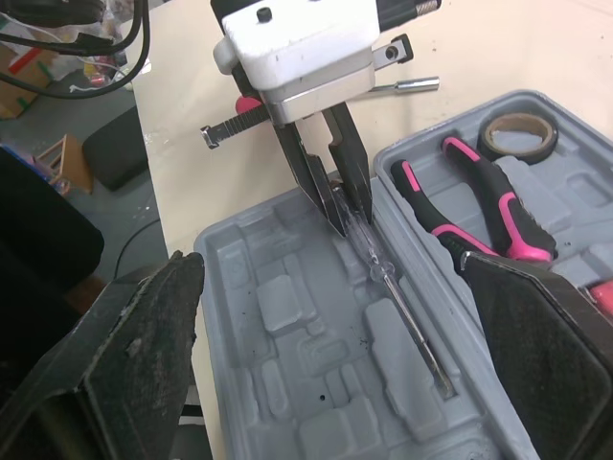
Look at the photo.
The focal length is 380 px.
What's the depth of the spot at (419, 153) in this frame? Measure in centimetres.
24.9cm
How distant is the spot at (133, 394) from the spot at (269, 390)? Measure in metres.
0.139m
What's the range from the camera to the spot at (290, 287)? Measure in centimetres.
20.9cm
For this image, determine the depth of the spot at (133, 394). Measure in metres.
0.061m
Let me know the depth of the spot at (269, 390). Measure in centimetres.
18.9cm
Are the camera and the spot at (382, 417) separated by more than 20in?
no
